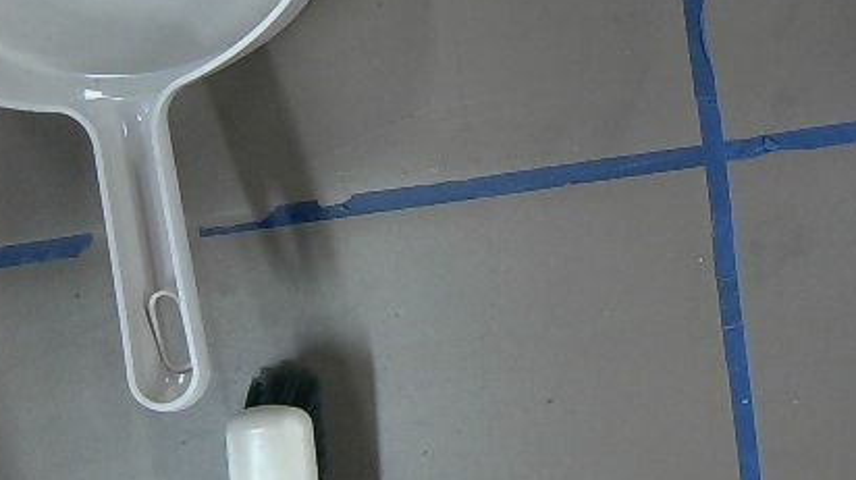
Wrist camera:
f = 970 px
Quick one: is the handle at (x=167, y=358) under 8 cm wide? Yes
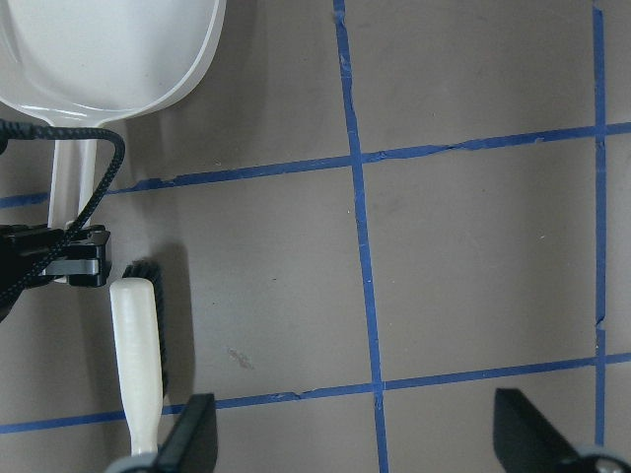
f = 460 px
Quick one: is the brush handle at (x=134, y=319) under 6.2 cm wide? Yes
